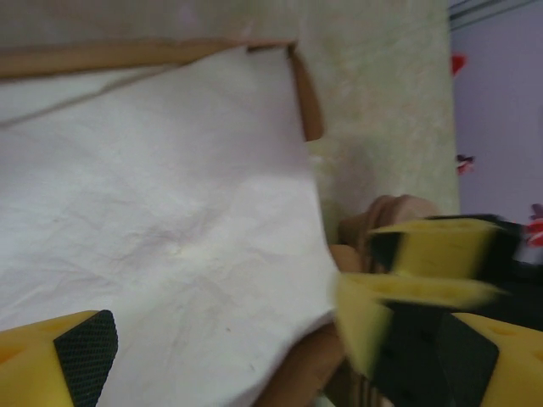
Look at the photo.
The surface at [16, 344] appears at a camera distance of 2.8 in.
Measured from the camera, the closer of the surface at [199, 128] and the surface at [111, 225] is the surface at [111, 225].
The straight-line distance between the surface at [525, 104] and the surface at [83, 326] is 25.6 in.
